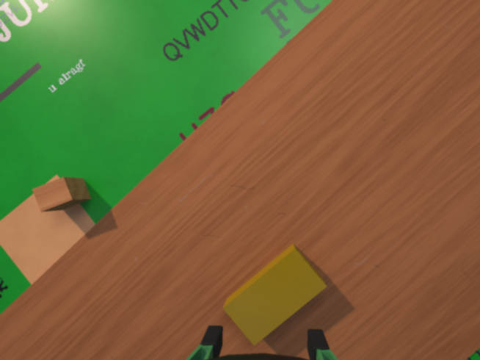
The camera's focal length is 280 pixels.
In the end effector's frame, where vertically is the block seen at (61, 194) compared with the gripper's line of pointing?
Answer:
73 millimeters up
Should you shift left or right to be lined up with the block seen at (61, 194)?
Answer:
Left
On which side, left or right, of the fingers is point (409, 41)?
Answer:
Right
You're looking through the wrist camera. How would you move to aim straight at the block seen at (274, 294)?
Answer:
6 millimeters right; 1 millimeter up
Determine, in the wrist camera frame, whether the TCP must shift up or down to point straight at point (355, 70).
Answer:
Up
